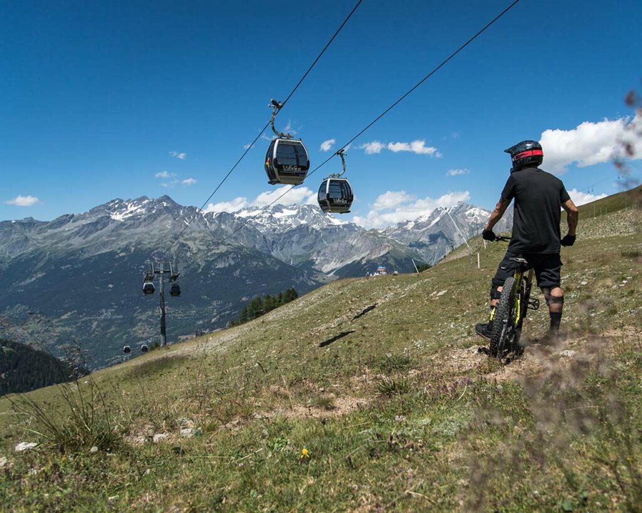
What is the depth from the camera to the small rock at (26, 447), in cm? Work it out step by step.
Opposite edges: (14, 447), (37, 444)
Real size parallel to the image plane ≈ 31.7 cm
Size in the image = √((37 - 14)² + (447 - 444)²) = 23 px
Focal length ≈ 410 px
Distance from the camera = focal length · real size / size in the image = 410 · 31.7 / 23 = 565.1 cm
